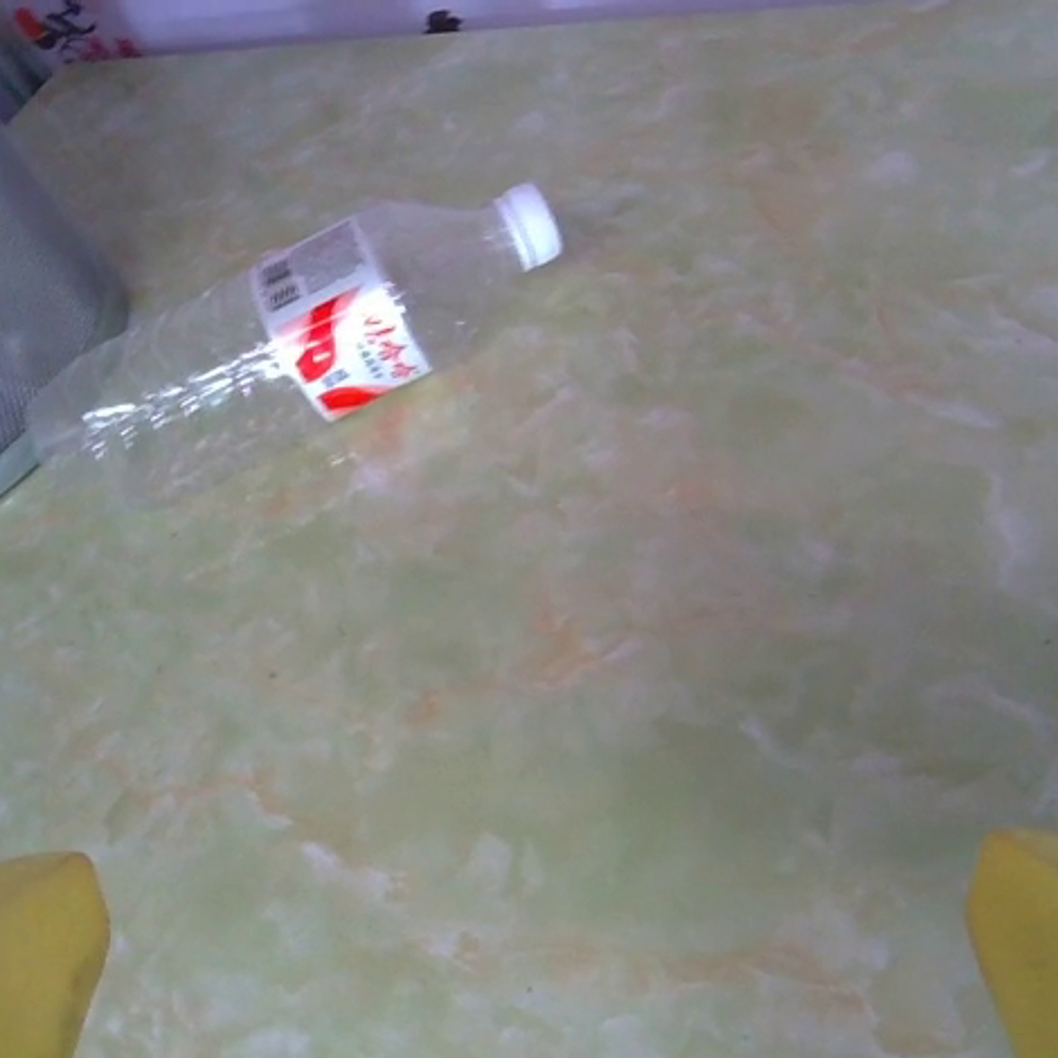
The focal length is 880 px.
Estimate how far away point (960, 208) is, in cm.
33.6
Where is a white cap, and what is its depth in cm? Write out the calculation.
Pixel: (523, 208)
Endpoints: (514, 187), (546, 261)
Apparent size = sqrt((546 - 514)^2 + (261 - 187)^2) = 81 px
True size: about 3.2 cm
Depth = focal length * true size / apparent size = 880 * 3.2 / 81 = 34.8 cm
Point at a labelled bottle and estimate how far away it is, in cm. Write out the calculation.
Pixel: (379, 302)
Endpoints: (43, 466), (552, 215)
Apparent size = sqrt((552 - 43)^2 + (466 - 215)^2) = 568 px
True size: about 22.8 cm
Depth = focal length * true size / apparent size = 880 * 22.8 / 568 = 35.3 cm
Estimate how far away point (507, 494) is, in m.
0.334
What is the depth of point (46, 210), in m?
0.430
